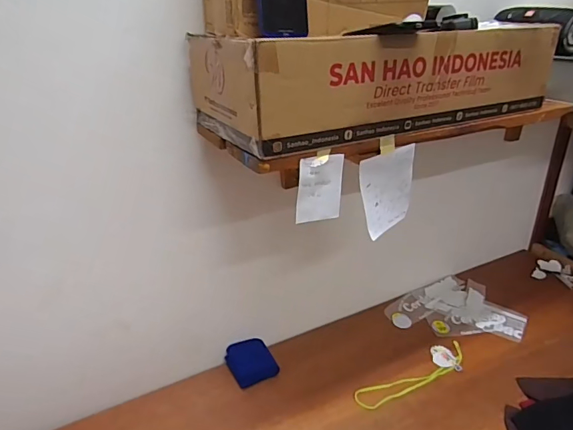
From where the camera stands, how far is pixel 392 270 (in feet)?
4.456

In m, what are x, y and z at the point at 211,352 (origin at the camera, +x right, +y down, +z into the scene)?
(-0.195, 0.357, 1.116)

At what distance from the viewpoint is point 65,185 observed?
2.899 feet

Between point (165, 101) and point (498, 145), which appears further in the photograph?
point (498, 145)

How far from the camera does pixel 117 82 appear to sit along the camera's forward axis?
2.807ft

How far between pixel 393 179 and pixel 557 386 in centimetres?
74.1

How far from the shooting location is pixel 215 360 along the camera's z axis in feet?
3.689

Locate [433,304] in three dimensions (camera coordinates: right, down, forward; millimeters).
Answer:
(465, 284, 1341)

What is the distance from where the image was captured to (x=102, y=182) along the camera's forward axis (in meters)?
0.915

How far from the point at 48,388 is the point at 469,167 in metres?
1.289

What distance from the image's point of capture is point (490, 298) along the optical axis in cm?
135.6

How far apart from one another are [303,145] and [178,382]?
2.508 feet

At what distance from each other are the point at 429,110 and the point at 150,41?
0.544 m

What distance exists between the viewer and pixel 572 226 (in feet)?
4.882

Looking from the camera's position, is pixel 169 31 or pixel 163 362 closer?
pixel 169 31

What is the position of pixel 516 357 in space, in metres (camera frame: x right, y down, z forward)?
(0.620, 0.383, 1.135)

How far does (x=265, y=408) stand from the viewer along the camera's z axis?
101.8cm

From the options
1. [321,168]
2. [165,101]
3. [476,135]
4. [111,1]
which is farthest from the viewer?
[476,135]

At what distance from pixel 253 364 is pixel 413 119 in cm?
71.1

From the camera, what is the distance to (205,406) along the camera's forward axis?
1034 mm

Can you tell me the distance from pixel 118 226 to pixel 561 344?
47.85 inches

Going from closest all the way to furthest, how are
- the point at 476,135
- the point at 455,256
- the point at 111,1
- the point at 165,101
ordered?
the point at 111,1, the point at 165,101, the point at 476,135, the point at 455,256

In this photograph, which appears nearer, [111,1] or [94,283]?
[111,1]
